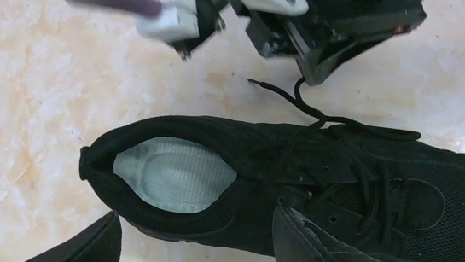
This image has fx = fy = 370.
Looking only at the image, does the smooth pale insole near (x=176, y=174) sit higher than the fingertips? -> yes
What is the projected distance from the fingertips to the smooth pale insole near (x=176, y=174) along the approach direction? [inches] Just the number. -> 2.8
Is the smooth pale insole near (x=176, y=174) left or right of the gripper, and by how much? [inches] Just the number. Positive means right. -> -0.6
